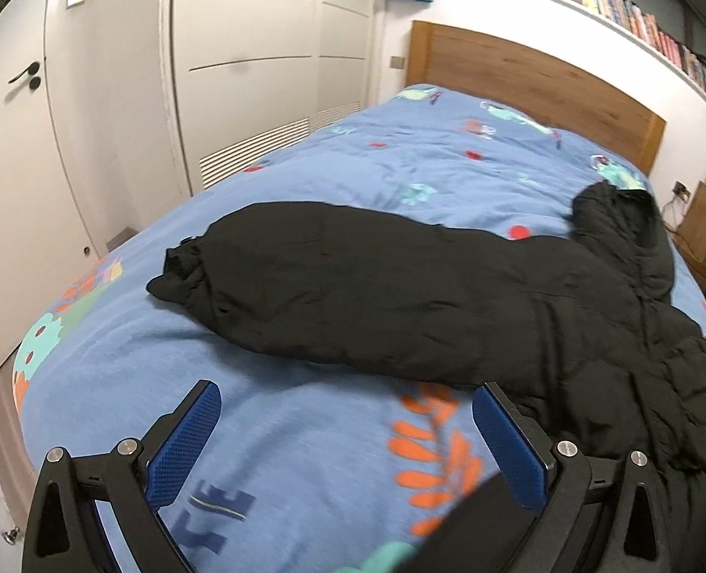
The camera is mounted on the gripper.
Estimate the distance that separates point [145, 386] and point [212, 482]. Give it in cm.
~9.2 cm

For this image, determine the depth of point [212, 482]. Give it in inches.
~6.6 in

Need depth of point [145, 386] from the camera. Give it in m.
~0.187 m

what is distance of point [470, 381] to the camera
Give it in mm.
~211 mm

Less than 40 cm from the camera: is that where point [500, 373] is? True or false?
true

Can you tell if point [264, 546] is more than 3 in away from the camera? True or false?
true

